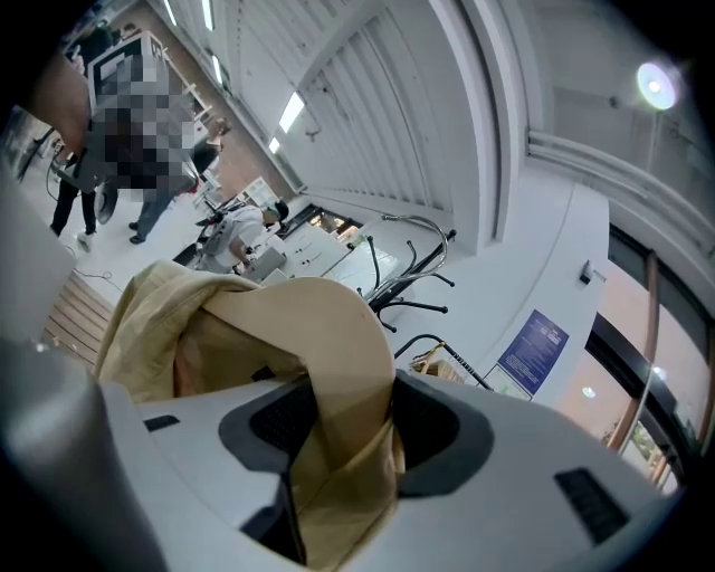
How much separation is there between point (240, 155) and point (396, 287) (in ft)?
19.77

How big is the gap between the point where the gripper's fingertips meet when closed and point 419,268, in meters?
0.55

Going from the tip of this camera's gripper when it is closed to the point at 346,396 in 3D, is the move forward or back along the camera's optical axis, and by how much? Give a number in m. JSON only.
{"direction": "back", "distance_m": 0.027}

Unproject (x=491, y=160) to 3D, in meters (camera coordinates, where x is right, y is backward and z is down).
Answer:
(0.851, -0.745, -0.812)

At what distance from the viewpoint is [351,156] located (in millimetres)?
2069

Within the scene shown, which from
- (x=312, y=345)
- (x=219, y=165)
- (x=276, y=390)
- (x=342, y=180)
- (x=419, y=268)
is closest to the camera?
(x=276, y=390)

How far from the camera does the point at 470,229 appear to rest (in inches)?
44.05

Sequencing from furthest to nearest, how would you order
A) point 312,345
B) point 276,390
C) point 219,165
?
point 219,165
point 312,345
point 276,390

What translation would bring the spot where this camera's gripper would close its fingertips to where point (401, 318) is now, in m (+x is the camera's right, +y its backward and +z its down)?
(0.336, -1.095, 0.174)

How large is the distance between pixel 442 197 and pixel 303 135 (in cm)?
291.4

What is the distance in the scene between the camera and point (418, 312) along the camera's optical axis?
46.36 inches

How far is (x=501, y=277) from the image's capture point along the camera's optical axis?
3.363 feet

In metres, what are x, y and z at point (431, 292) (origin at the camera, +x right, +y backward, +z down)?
(0.575, -1.229, 0.031)

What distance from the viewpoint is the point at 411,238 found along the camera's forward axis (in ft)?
5.48

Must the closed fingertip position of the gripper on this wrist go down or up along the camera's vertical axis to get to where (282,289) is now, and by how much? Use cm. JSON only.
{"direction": "up", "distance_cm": 5.2}

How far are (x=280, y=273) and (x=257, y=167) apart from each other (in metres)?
5.17

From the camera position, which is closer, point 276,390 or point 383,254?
point 276,390

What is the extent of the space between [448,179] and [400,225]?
763 mm

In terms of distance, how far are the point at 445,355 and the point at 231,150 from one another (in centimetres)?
649.4

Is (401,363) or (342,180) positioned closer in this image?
(401,363)

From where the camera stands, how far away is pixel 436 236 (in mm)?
1540

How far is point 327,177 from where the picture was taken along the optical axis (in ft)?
10.43

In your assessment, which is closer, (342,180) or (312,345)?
(312,345)

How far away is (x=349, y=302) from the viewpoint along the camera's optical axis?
0.09 metres

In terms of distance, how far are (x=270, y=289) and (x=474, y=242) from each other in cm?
151.2

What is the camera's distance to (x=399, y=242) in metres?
1.71

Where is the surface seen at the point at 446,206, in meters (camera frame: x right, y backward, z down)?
(0.889, -1.464, -0.815)
